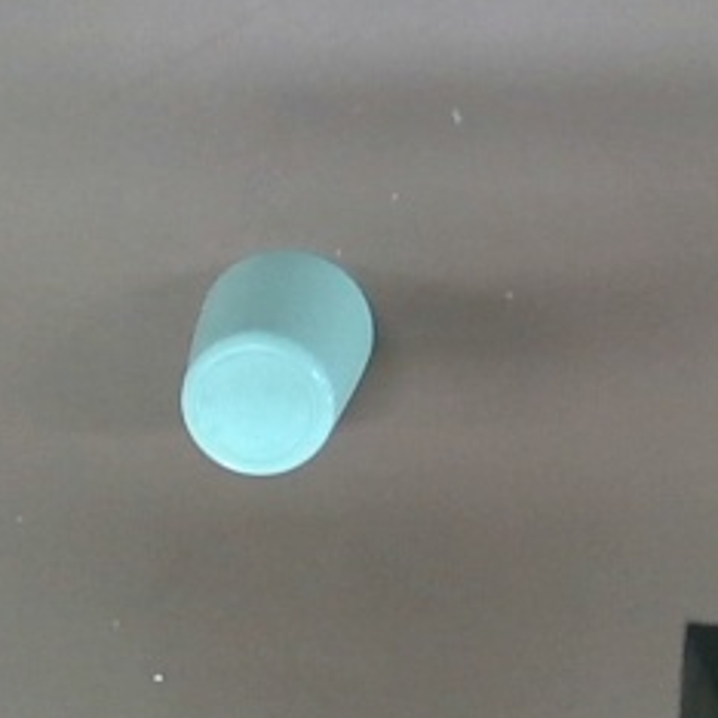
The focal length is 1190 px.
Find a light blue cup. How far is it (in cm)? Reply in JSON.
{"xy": [280, 351], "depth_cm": 42.8}
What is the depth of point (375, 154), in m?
0.50
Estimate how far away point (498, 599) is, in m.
0.55
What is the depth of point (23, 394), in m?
0.53
